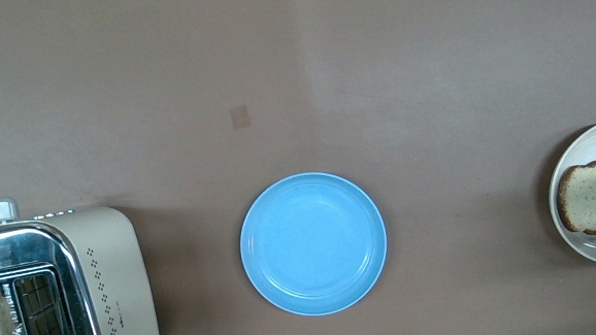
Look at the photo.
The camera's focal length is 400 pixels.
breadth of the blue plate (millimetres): 198
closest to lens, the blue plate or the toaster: toaster
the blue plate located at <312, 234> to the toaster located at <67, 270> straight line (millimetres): 309
